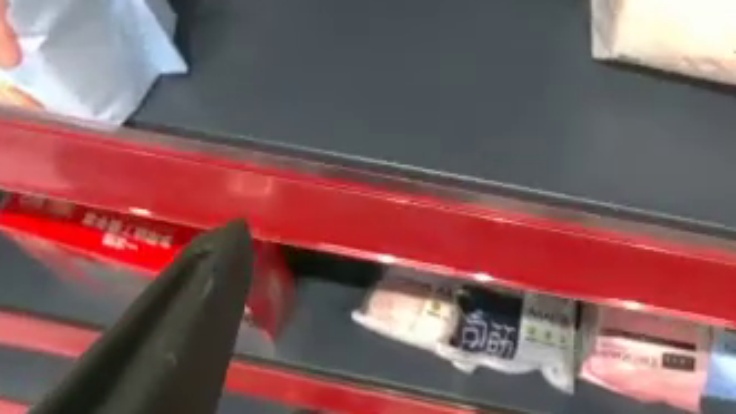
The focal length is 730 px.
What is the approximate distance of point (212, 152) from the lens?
342 millimetres

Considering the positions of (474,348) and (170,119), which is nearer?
(170,119)

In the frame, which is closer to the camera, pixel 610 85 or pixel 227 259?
pixel 227 259

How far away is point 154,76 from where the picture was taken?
35.8cm

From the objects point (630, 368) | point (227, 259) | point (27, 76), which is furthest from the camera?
point (630, 368)

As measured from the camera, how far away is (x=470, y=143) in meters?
0.331

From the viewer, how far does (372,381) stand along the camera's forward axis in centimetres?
70.7

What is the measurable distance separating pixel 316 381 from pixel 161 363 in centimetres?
63.5

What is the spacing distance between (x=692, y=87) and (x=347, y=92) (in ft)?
0.536

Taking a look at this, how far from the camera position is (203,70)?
36.3 cm

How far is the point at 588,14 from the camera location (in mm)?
357

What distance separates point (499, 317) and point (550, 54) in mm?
400

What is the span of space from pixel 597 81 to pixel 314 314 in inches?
18.42

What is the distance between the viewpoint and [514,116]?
335 mm

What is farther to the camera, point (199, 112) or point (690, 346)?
point (690, 346)

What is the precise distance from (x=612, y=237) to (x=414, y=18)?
0.481 ft

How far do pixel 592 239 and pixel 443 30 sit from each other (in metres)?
0.129

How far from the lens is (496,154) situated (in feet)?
1.072

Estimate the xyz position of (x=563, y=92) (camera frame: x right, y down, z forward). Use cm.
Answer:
(9.3, -5.4, 33.9)

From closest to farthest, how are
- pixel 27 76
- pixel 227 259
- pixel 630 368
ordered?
pixel 227 259
pixel 27 76
pixel 630 368

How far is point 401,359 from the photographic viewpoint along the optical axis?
713mm

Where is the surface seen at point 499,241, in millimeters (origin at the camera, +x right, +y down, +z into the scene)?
(60, 16, 324)

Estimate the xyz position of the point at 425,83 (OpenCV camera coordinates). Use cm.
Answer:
(2.8, -5.8, 34.8)
